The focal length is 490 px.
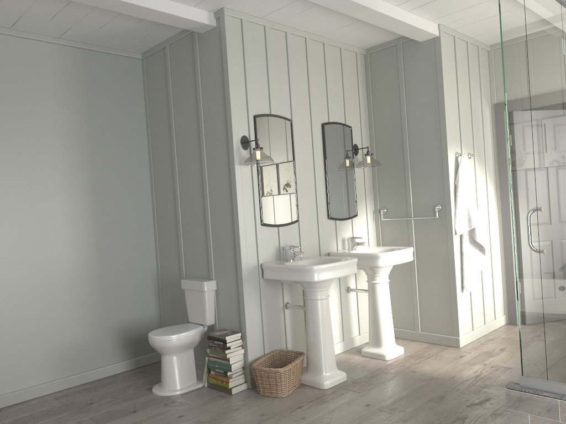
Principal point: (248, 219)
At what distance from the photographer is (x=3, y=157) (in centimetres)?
360

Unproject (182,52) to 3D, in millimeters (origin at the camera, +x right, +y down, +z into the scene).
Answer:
(-539, -1358, 3958)

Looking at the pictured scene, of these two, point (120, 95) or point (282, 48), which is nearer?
point (282, 48)

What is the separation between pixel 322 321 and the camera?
3.54 m

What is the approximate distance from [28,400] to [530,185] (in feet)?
11.7

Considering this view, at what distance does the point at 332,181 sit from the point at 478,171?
148cm

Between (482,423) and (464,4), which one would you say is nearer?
(482,423)

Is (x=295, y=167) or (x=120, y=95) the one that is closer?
(x=295, y=167)

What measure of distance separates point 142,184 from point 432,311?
2.83 m

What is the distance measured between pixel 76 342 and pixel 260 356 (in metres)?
1.49

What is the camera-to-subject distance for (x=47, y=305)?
3.77 meters

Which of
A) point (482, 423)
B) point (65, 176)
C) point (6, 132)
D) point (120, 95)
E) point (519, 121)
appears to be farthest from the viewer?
point (120, 95)

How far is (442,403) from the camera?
10.1 ft

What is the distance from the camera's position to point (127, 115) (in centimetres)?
429

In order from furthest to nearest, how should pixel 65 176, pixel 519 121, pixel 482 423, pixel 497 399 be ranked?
pixel 65 176 > pixel 497 399 > pixel 482 423 > pixel 519 121

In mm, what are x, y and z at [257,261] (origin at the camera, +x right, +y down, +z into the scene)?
(68, 319, 3675)

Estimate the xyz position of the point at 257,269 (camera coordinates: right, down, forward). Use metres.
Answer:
(0.06, 0.38, 3.67)

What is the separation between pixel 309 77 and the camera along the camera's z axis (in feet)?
13.6

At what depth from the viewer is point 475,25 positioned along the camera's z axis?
425cm

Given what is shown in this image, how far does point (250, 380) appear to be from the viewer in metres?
3.56

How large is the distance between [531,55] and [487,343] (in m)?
3.03

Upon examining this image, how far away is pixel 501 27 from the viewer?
2090 mm

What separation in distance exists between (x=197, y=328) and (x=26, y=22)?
2.58 meters
